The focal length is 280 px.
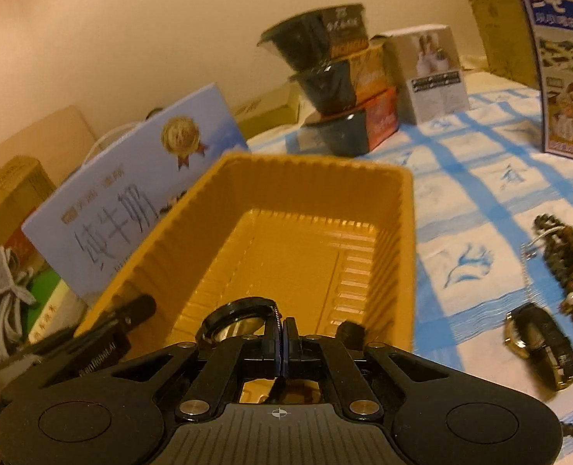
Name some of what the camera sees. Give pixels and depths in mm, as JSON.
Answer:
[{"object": "table", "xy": [473, 188], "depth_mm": 288}]

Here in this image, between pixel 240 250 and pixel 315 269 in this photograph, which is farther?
pixel 240 250

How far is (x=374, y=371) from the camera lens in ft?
0.250

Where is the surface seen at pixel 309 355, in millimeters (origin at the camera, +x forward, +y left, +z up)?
(91, -8, -41)

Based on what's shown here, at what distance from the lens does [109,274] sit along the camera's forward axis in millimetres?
272

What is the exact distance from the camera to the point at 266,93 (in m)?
1.008

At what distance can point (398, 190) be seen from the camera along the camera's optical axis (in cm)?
26.5

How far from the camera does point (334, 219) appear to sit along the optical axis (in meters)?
0.321

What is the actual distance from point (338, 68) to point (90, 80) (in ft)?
3.884

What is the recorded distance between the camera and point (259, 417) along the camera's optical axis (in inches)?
2.01

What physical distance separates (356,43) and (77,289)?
534 mm

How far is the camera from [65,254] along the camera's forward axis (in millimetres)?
235

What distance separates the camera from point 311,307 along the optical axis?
9.55 inches

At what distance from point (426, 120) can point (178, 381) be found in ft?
1.876

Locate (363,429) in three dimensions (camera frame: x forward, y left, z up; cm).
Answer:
(4.7, -1.6, -3.9)

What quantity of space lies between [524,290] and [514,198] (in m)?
0.131

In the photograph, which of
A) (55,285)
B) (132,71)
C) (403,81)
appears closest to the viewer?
(55,285)

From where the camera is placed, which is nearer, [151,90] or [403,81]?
[403,81]
